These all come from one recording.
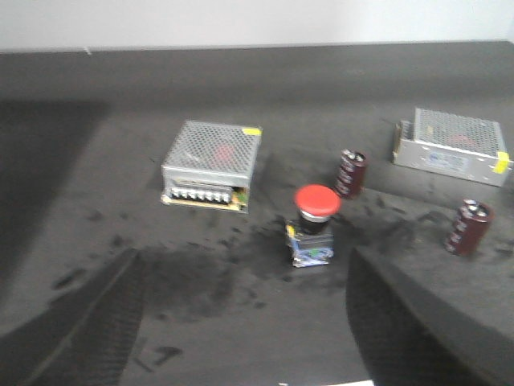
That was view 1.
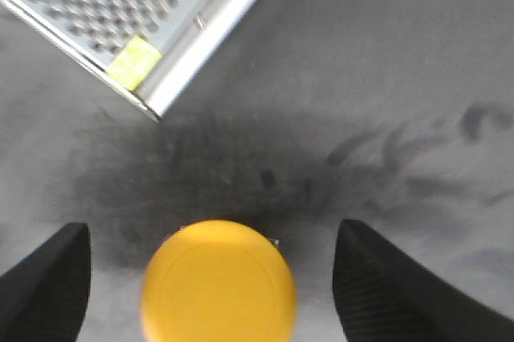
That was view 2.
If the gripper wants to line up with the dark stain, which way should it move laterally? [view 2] right
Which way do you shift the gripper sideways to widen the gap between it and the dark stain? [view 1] right
